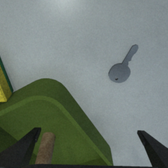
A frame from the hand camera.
How far off is the tray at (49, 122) from the hand's fingertips? Roughly is fine.
Answer:
10 cm.
fingertips to the key, full move in tool frame pls
Roughly is fine.
Answer:
Right by 4 cm / up by 6 cm / forward by 5 cm.
What's the distance from my viewpoint to the cylinder? Roughly is fine.
Answer:
23 cm.
how far left or right do the fingers have to go to be in line with the cylinder
Roughly is fine.
Answer:
Left by 6 cm.
